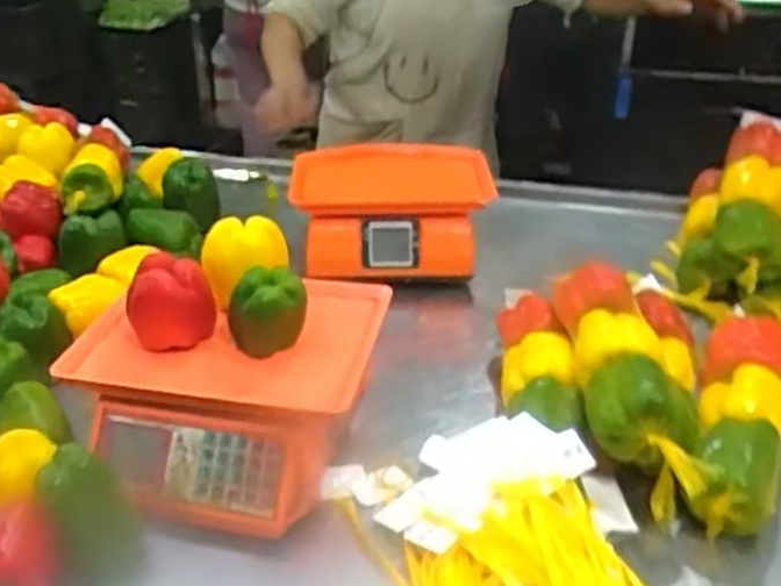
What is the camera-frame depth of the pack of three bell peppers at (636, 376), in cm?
84.0
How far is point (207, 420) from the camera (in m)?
0.808
